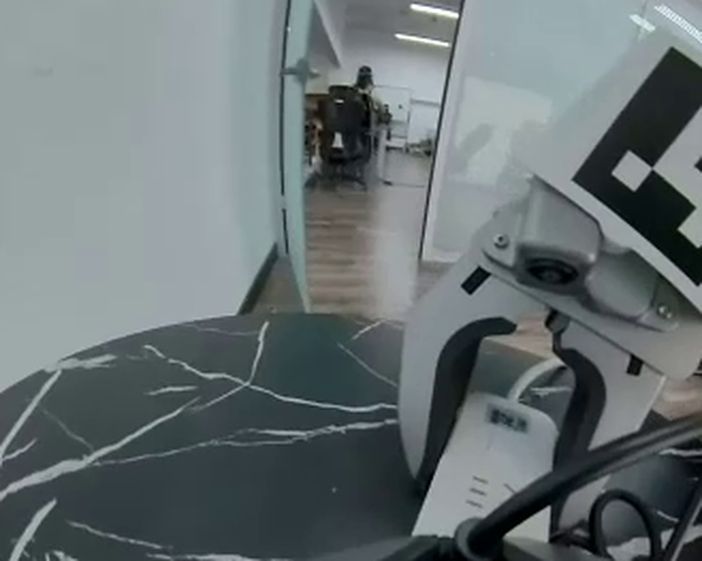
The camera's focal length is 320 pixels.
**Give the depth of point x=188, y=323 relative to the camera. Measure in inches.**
11

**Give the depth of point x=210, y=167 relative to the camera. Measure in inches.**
46

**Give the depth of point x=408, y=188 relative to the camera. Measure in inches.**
146

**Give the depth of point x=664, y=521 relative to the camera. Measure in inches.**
3

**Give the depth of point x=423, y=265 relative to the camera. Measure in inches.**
82

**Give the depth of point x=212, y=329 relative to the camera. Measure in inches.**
10

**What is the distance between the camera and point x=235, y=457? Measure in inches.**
6

